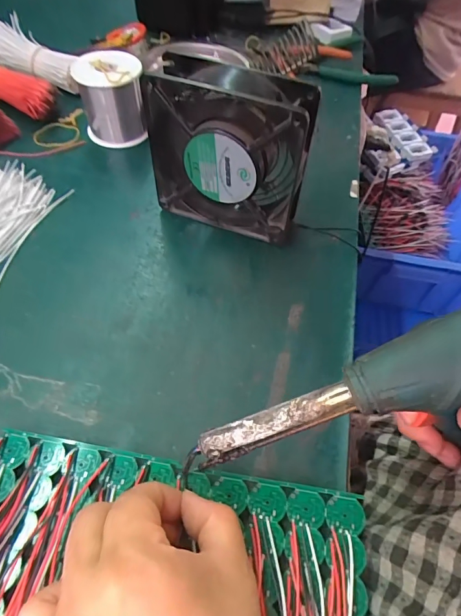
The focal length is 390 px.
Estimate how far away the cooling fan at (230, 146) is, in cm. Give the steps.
Opposite edges: (141, 85), (315, 126)
True size ≈ 14.1 cm
Apparent size = √((315 − 141)² + (126 − 85)²) = 179 px
Depth = focal length × true size ÷ apparent size = 390 × 14.1 ÷ 179 = 30.7 cm
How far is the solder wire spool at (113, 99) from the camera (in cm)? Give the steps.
Opposite edges: (110, 50), (110, 148)
True size ≈ 10.0 cm
Apparent size = 148 − 50 = 98 px
Depth = focal length × true size ÷ apparent size = 390 × 10.0 ÷ 98 = 39.8 cm
